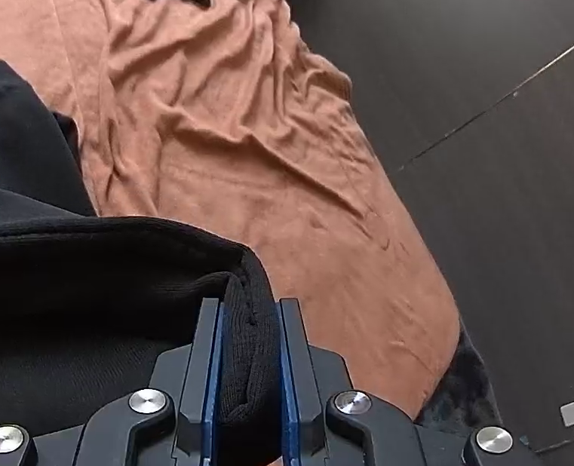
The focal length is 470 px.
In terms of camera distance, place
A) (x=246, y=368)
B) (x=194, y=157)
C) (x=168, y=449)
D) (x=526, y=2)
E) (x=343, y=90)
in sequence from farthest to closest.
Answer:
(x=526, y=2)
(x=343, y=90)
(x=194, y=157)
(x=246, y=368)
(x=168, y=449)

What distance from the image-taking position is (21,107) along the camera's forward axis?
266mm

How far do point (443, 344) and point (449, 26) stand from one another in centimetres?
105.5

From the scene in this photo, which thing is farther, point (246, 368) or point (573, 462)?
point (573, 462)

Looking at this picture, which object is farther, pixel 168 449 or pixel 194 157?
pixel 194 157

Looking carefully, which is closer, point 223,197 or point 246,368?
point 246,368

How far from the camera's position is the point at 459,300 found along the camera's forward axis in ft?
4.826

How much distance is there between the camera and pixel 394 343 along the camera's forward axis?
1.754 feet

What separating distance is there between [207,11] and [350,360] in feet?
1.504

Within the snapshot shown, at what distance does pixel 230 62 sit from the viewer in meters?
0.533

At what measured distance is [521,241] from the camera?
131.3 cm

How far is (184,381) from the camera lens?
0.088m

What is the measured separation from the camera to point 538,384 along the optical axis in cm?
135.9

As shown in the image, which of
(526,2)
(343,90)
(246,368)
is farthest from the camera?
(526,2)

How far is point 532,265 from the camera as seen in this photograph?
4.282ft

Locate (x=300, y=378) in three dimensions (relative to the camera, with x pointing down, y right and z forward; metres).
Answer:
(0.029, 0.003, 0.090)

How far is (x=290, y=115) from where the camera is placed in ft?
1.917

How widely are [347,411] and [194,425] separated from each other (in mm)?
27

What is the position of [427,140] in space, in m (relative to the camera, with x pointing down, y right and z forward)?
(-0.285, 0.449, 1.412)

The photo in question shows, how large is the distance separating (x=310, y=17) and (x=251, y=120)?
46.82 inches

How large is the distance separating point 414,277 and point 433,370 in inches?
5.36

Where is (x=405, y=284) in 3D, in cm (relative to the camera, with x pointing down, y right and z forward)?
(7.1, 16.0, 61.3)

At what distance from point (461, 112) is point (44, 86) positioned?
50.00 inches
